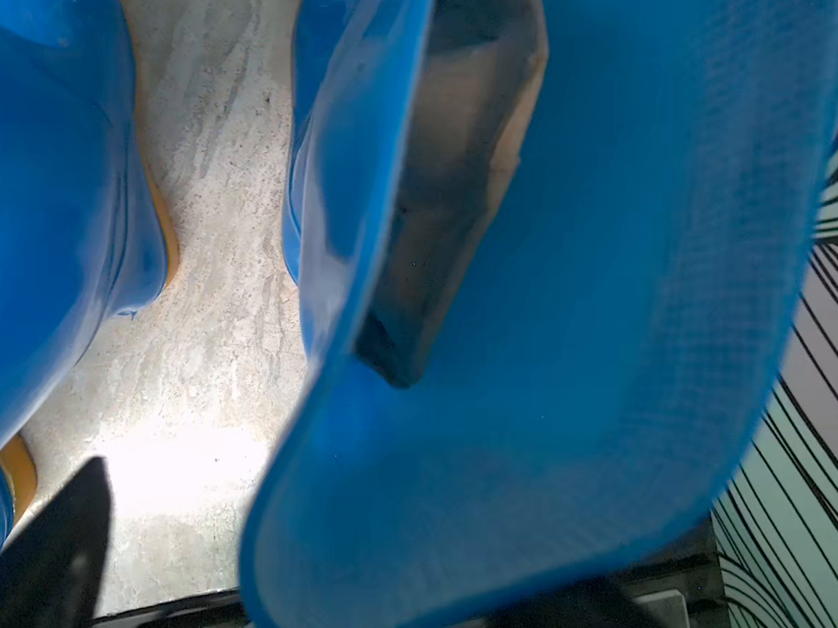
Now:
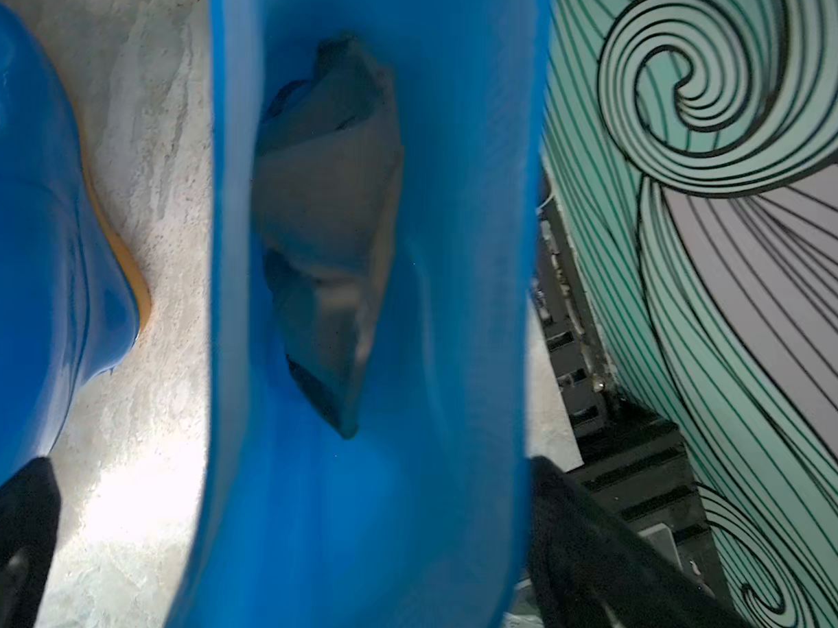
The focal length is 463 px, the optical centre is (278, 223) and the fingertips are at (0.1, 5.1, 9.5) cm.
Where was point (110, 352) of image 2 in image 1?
[137, 295]
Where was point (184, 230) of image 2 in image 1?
[224, 194]
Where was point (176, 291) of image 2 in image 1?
[206, 254]
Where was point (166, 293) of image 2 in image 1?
[195, 254]
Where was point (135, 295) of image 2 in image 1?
[167, 246]
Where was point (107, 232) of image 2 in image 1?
[148, 179]
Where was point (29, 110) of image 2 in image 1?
[96, 39]
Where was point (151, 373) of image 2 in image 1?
[167, 332]
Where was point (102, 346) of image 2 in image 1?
[131, 286]
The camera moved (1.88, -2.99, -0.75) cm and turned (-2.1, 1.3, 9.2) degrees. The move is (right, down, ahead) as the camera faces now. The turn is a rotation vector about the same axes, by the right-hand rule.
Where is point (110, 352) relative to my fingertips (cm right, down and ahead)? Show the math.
In image 1: (137, 295)
Lens distortion: small
Corrected for the turn = (137, 295) rotated by (2.1, -1.3, -9.2) degrees = (138, 301)
Disparity in y = 301 - 352 = -51 px
Pixels from centre = 301 - 223 = 78 px
Depth = (focal length * move down - pixels from centre * move ahead) / disparity = (463 * (-2.99) - 78 * (-0.75)) / (-51) = (-1384.37 - (-58.5)) / (-51) = -1325.87 / (-51) = 26.0 cm
Right of the camera ~ -9.4 cm
Down from the camera ~ 6.7 cm
From the fingertips = (right, down, depth) - fingertips = (-9.4, 6.7, 26.0) - (0.1, 5.1, 9.5) = (-9.5, 1.6, 16.5) cm
Between the fingers? no
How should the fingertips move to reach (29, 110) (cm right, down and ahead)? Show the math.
In image 1: (96, 39)
Lens distortion: small, but non-square pixels can throw off triangulation
Depth ~ 27.4 cm
Right of the camera ~ -14.8 cm
Down from the camera ~ -6.3 cm
From the fingertips = (right, down, depth) - fingertips = (-14.8, -6.3, 27.4) - (0.1, 5.1, 9.5) = (-14.9, -11.4, 17.9) cm
Between the fingers? no
